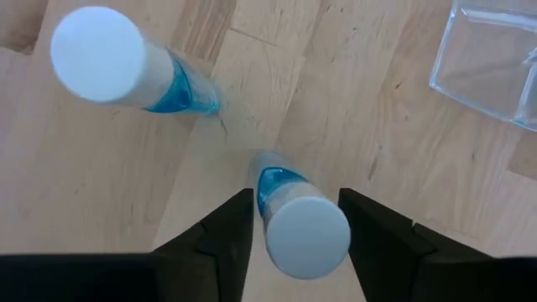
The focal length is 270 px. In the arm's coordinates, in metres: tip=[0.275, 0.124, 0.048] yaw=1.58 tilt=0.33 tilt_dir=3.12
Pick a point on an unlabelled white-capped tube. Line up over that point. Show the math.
Unlabelled white-capped tube: at (304, 231)
Going straight down, the gripper lands at: (295, 197)
Error right in the picture ≈ -0.002 m
Error up in the picture ≈ 0.001 m
Picture right, in the arm's axes = (cos(yaw), sin(yaw)) = (cos(1.58), sin(1.58)) = (-0.009, 1.000)
Picture up, in the arm's axes = (-sin(yaw), cos(yaw)) = (-1.000, -0.009)
Move = error right × picture right + error up × picture up = -0.002 × (-0.009, 1.000) + 0.001 × (-1.000, -0.009) = (-0.001, -0.002) m
Target = tip + move = (0.275, 0.124) + (-0.001, -0.002) = (0.274, 0.122) m
Length of the move = √((-0.001)² + (-0.002)²) = 0.002 m
Lined up before the move (within 0.02 m)? 0.002 < 0.02, so yes
